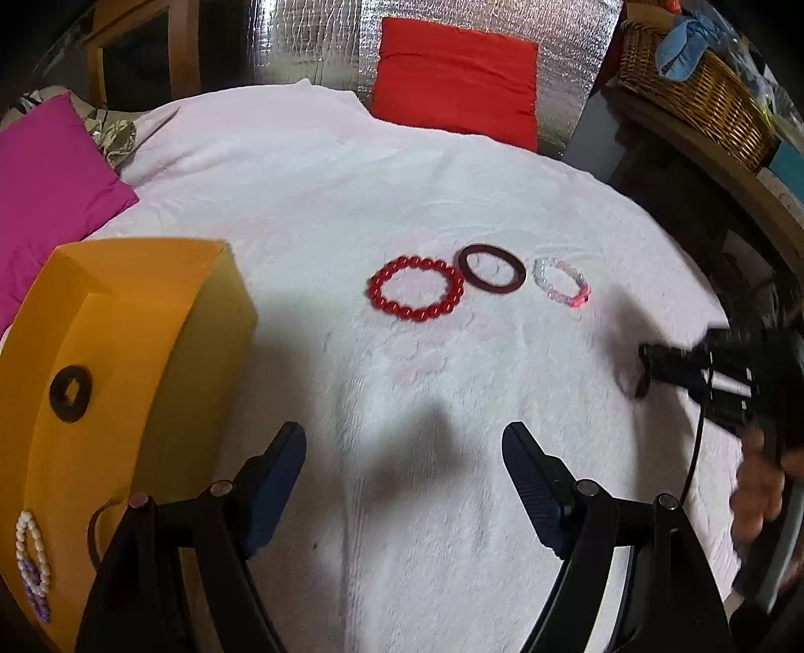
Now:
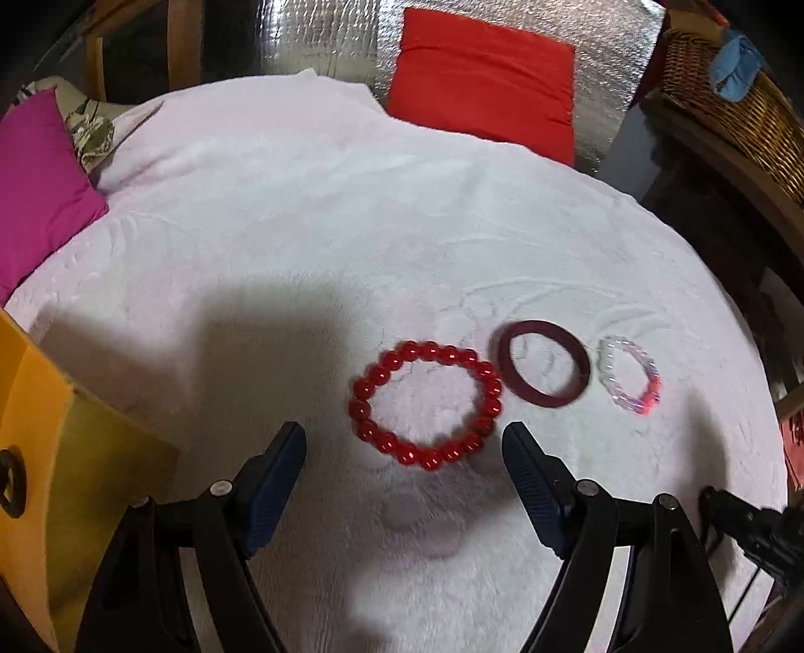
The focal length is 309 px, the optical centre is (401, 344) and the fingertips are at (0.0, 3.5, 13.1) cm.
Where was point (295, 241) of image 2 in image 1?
[319, 206]
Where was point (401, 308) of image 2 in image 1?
[396, 240]
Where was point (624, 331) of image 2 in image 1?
[557, 256]
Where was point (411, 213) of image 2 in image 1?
[399, 187]
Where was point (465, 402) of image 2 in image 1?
[440, 289]
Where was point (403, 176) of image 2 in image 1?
[392, 163]
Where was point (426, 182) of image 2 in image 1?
[410, 167]
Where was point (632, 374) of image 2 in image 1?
[565, 282]
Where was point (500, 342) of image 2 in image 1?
[460, 257]
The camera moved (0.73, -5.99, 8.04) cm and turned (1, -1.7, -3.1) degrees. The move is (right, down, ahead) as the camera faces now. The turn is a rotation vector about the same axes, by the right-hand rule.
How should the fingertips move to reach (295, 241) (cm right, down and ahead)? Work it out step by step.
Same point in image 1: (319, 206)
Lens distortion: large, but it mostly cancels out here
Without the rotation = (319, 206) rotated by (-1, 1.7, 3.1) degrees = (337, 209)
Parallax in x = 337 - 295 = 42 px
Pixels from centre = 337 - 401 = -64 px
Depth = (focal length * move right - pixels from centre * move ahead) / parallax = (309 * 0.73 - (-64) * 8.04) / 42 = (225.57 - (-514.56)) / 42 = 740.13 / 42 = 17.6 cm
Right of the camera ≈ -6.6 cm
Down from the camera ≈ -6.4 cm
From the fingertips = (right, down, depth) - fingertips = (-6.6, -6.4, 17.6) - (0.0, 3.5, 13.1) = (-6.6, -9.9, 4.5) cm
Between the fingers? no
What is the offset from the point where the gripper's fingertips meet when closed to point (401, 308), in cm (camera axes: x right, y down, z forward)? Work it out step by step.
Same point in image 1: (396, 240)
Lens distortion: too large to triangulate
Depth by eye ≈ 15.8 cm
Right of the camera = (x - centre x) * depth / focal length = (401 - 401) * 15.8 / 309 = 0.0 cm
Down from the camera = (y - centre y) * depth / focal length = (308 - 344) * 15.8 / 309 = -1.8 cm
From the fingertips = (right, down, depth) - fingertips = (0.0, -1.8, 15.8) - (0.0, 3.5, 13.1) = (0.0, -5.3, 2.7) cm
Between the fingers? no
